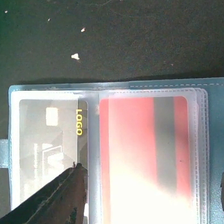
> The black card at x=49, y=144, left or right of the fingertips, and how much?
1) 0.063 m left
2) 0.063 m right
1) 0.063 m left
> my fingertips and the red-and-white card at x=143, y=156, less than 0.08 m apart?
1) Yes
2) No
1) Yes
